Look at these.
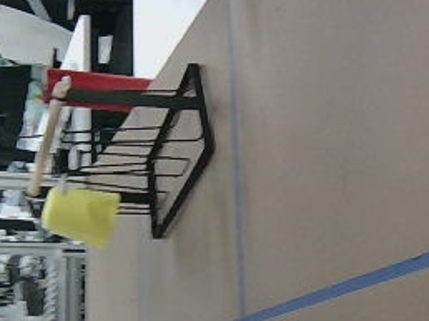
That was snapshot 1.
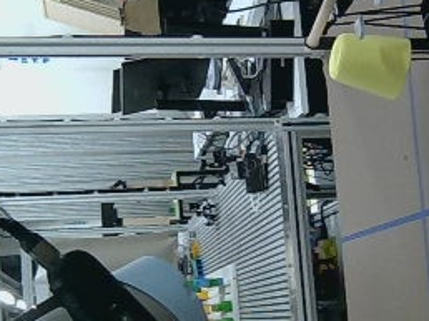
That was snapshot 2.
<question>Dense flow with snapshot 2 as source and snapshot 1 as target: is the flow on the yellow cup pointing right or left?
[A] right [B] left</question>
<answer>[B] left</answer>
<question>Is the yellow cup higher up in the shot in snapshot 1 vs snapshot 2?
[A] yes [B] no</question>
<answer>[B] no</answer>
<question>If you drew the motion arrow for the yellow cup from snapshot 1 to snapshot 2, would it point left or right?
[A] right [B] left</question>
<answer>[A] right</answer>
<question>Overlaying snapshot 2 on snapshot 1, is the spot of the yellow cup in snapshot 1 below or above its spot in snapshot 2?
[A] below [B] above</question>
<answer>[A] below</answer>
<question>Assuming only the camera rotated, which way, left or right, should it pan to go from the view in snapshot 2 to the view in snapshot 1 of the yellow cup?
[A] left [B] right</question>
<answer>[B] right</answer>
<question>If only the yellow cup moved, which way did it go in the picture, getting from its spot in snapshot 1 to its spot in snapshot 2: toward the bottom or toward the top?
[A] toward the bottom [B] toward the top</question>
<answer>[B] toward the top</answer>
